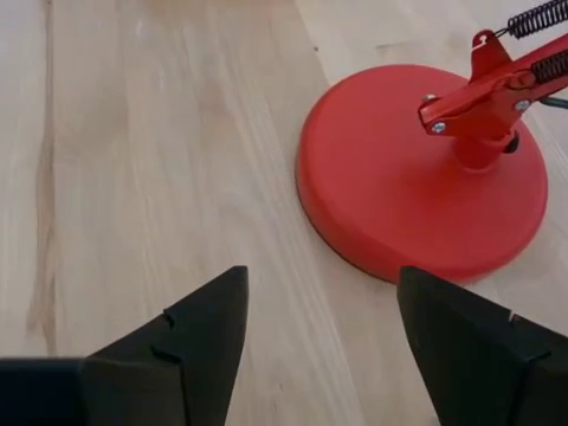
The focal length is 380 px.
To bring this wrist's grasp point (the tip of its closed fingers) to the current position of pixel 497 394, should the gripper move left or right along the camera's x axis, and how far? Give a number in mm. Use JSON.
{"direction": "right", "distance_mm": 25}

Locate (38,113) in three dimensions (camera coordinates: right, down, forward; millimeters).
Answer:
(-160, -65, 249)

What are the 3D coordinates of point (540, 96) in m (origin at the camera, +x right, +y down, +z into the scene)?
(0.115, -0.052, 0.172)

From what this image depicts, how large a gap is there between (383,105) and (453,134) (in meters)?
0.056

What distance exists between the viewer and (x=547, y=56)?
0.151 meters

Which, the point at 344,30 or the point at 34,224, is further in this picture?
the point at 344,30

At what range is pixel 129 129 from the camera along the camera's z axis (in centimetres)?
24.7

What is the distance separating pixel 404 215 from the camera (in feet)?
0.658

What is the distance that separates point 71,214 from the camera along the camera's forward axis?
0.219m

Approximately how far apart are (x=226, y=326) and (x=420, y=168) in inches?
6.52

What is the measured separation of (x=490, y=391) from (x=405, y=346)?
139 mm

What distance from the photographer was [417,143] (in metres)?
0.220

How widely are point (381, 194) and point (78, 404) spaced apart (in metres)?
0.186

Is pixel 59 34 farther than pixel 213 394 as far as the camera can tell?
Yes

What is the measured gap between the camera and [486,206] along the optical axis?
20.5cm

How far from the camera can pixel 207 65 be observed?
275mm

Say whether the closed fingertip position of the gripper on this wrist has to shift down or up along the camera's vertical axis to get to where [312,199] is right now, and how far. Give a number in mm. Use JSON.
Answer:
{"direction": "up", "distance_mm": 27}

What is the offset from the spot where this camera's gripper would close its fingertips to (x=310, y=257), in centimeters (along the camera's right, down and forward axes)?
(0.4, 0.6, 10.7)

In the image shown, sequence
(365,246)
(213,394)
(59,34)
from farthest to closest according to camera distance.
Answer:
(59,34) > (365,246) > (213,394)

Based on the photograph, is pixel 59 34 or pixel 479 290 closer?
pixel 479 290

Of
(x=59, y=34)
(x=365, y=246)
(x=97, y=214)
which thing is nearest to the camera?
(x=365, y=246)

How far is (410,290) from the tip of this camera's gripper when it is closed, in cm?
2.4

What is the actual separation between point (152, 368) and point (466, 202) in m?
0.194

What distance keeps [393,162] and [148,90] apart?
0.558 ft

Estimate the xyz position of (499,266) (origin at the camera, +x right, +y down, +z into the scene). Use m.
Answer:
(0.112, 0.028, 0.198)

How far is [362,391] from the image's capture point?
0.187m

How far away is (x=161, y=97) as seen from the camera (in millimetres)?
260
